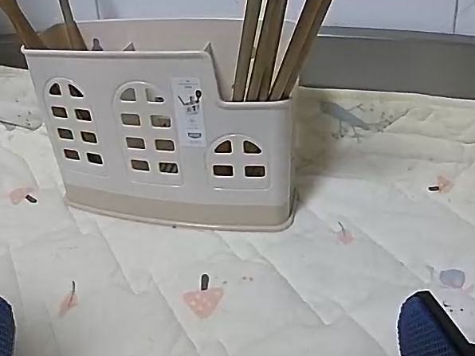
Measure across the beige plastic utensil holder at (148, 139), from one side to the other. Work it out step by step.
Real size ~ 15.4 cm
Opposite edges: (158, 20), (158, 222)
Size in pixels = 222 - 20 = 202 px
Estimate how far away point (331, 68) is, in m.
0.406
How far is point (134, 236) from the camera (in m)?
0.369
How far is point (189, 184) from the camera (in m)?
0.353
